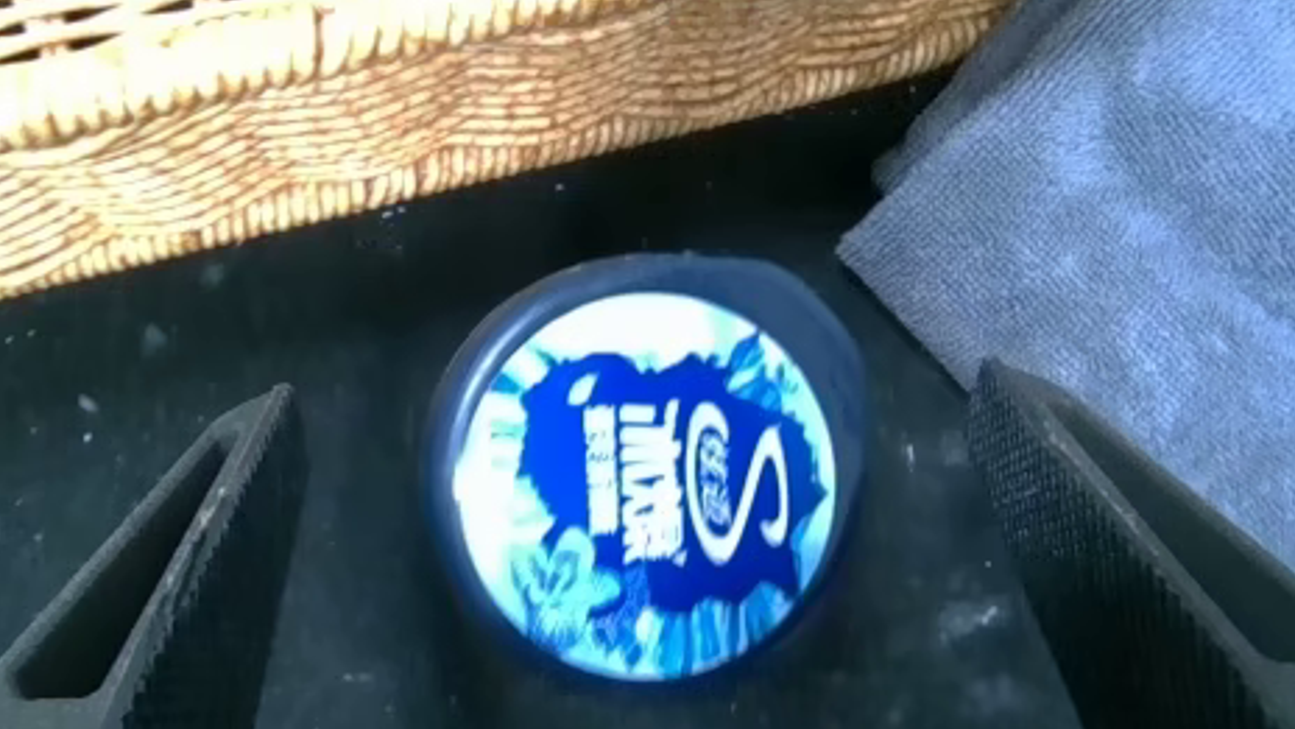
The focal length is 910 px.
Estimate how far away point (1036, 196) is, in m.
0.154
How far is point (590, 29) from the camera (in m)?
0.126
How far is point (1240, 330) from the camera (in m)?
0.153
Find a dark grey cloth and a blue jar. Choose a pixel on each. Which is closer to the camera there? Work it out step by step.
Dark grey cloth: at (1148, 230), depth: about 15.7 cm
Blue jar: at (646, 423), depth: about 9.3 cm
Compare the depths: 9.3 < 15.7
Answer: blue jar
